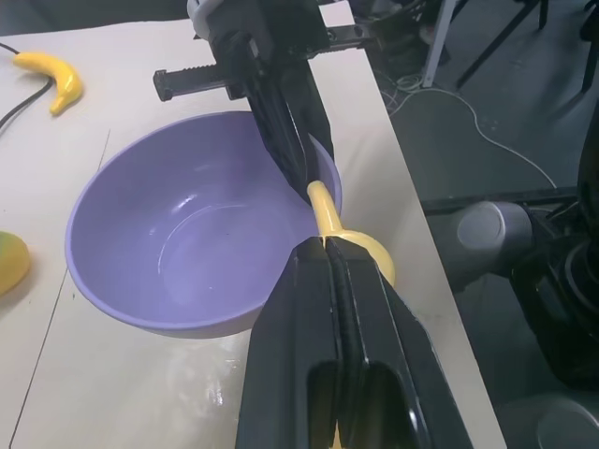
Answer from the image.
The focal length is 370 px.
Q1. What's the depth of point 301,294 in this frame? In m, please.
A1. 0.067 m

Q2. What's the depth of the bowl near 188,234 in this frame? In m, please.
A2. 0.213 m

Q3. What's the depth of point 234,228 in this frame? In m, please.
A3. 0.214 m

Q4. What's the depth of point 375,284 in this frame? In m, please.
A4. 0.070 m

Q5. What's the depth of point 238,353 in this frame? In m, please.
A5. 0.321 m

